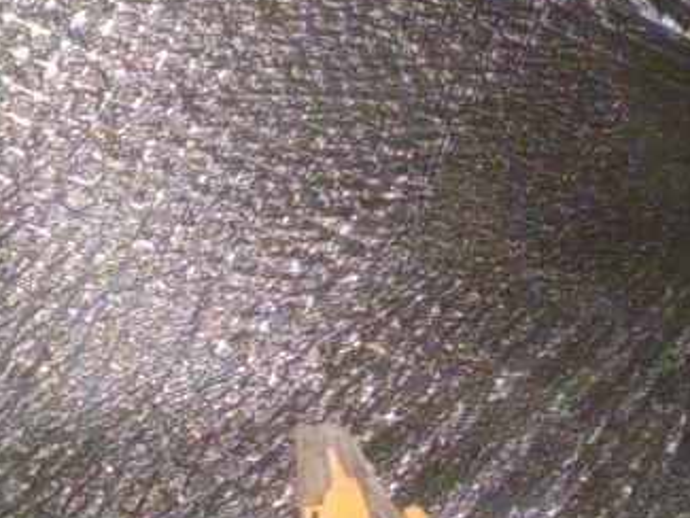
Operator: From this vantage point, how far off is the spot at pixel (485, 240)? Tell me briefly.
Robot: I'd estimate 387 mm.
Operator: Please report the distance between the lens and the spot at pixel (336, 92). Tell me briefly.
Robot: Depth: 394 mm.
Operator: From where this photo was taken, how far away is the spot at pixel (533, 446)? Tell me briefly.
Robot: I'd say 373 mm.
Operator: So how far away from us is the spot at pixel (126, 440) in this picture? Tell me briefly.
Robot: The spot at pixel (126, 440) sits about 361 mm away.
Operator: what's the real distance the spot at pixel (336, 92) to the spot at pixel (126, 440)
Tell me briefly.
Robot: Straight line: 121 mm.
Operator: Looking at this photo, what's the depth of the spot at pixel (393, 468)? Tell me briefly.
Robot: The camera is 367 mm from the spot at pixel (393, 468).
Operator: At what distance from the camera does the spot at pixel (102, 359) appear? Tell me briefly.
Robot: Roughly 367 mm from the viewpoint.
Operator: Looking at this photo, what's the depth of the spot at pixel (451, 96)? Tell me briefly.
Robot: 398 mm.
